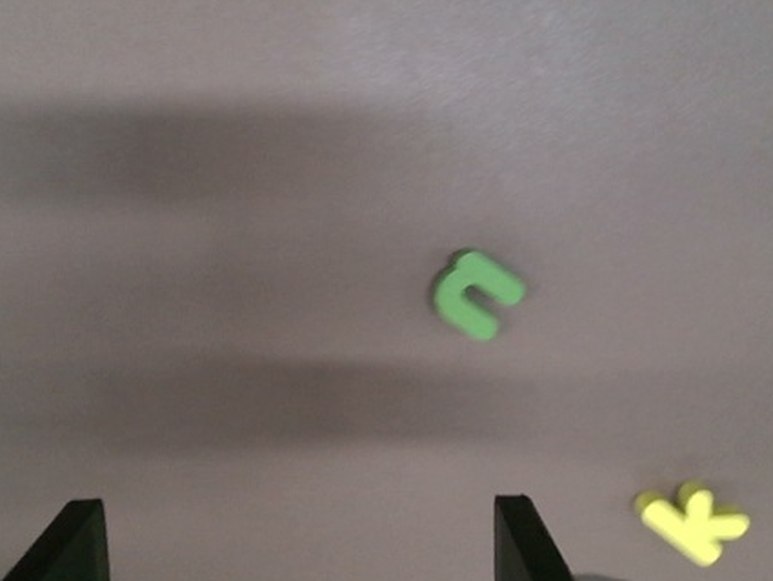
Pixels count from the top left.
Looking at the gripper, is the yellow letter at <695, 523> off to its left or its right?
Right.
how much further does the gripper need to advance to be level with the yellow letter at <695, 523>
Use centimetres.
7 centimetres.
